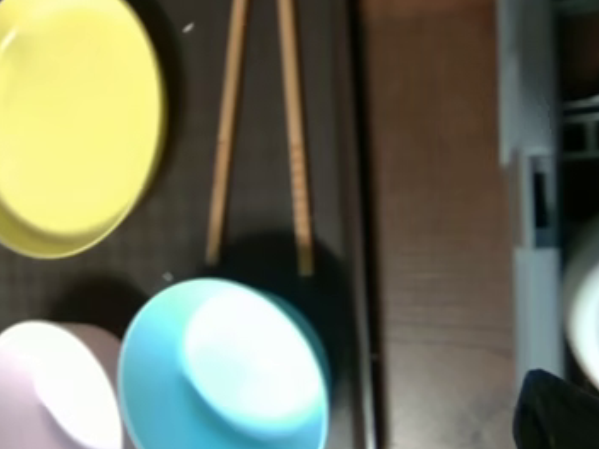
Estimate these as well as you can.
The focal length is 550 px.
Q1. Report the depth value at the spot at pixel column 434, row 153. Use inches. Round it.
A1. 11 inches

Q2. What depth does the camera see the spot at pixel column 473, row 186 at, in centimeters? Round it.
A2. 28 centimeters

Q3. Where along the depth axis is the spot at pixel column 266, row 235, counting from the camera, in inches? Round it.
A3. 12 inches

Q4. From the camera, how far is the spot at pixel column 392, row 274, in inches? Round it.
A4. 12 inches

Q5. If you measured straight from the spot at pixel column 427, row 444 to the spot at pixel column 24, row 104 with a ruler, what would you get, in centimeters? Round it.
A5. 34 centimeters

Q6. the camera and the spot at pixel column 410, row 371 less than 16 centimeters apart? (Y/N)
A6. N

